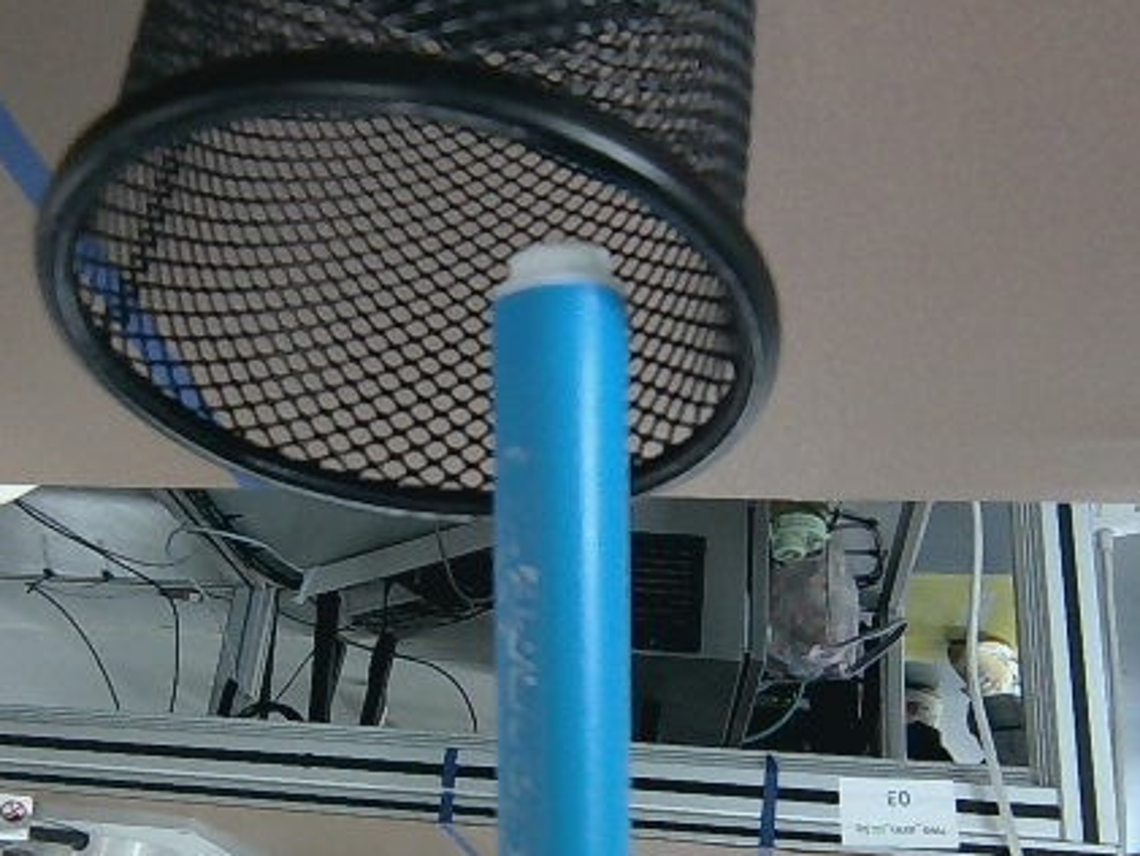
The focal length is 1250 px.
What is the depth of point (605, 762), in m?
0.122
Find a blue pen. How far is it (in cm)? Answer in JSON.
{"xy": [564, 740], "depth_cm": 12.1}
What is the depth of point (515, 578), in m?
0.122
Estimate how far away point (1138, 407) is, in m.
0.310
